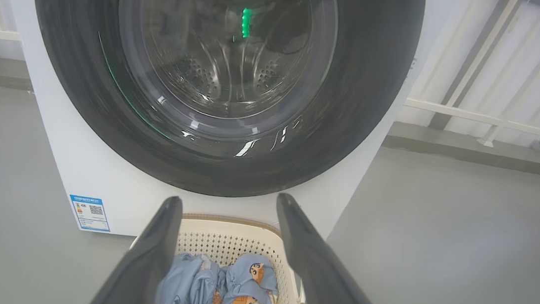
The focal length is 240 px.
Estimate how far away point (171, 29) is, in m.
0.365
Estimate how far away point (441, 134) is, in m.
1.436
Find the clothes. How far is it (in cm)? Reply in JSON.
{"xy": [216, 292], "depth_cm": 47.4}
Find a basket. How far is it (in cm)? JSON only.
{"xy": [226, 232], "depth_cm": 54.4}
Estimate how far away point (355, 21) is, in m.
0.304
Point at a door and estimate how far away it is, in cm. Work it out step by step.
Pixel: (355, 108)
Opposite edges: (64, 90), (398, 90)
Span in the image = 398 − 64 = 334 px
Real span ≈ 48.1 cm
Depth = focal length × real span / span in the image = 240 × 48.1 / 334 = 34.6 cm
